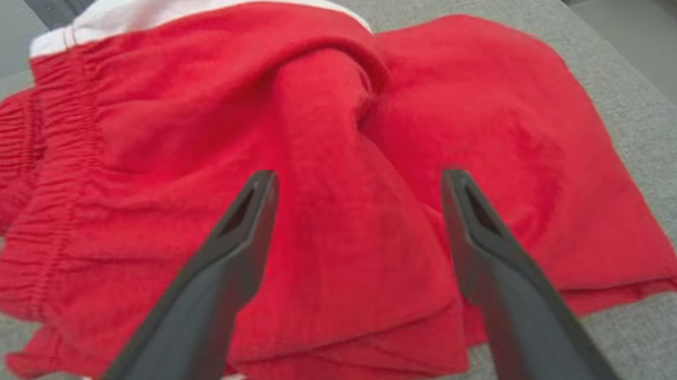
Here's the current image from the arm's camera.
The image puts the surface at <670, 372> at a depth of 14.0cm.
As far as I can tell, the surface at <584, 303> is 15.1cm from the camera.
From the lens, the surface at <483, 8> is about 23.6cm away.
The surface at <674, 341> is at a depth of 14.5cm.
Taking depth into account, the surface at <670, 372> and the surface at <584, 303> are 3.3cm apart.
